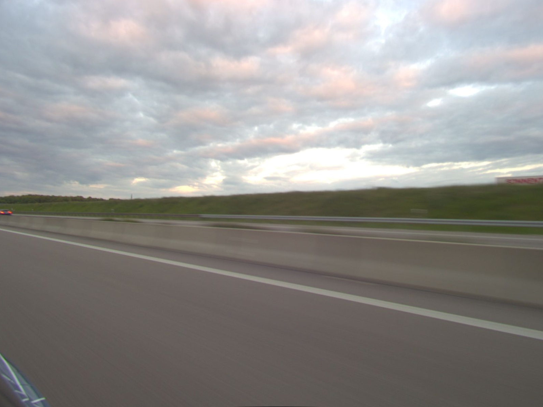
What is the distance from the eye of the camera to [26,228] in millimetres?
23912

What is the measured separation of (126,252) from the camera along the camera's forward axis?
11697mm

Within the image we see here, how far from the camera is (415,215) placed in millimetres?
27847

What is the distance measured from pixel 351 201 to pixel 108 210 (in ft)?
182

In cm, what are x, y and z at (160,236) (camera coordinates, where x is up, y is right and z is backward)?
(-114, -389, -1194)

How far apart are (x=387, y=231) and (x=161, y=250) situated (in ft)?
55.6

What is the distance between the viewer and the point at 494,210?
2437 centimetres

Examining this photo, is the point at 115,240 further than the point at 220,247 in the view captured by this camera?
Yes

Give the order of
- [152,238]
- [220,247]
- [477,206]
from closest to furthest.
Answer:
[220,247] < [152,238] < [477,206]

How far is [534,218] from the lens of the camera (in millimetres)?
22384

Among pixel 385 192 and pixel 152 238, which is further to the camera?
pixel 385 192

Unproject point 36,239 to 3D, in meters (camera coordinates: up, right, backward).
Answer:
(-1.73, -11.67, -17.09)

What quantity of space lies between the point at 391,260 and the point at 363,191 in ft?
104

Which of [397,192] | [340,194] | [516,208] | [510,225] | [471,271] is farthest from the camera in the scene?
[340,194]

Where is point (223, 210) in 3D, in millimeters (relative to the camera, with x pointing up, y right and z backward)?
(-900, -6409, -45603)

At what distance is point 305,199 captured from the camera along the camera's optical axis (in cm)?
3869

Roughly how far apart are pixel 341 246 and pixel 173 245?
6285 millimetres

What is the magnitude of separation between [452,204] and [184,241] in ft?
78.1

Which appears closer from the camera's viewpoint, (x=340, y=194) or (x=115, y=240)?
(x=115, y=240)

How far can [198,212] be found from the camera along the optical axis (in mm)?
48056

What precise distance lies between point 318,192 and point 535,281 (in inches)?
1352

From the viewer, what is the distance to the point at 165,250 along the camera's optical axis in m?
11.2

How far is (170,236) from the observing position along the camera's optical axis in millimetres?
11412
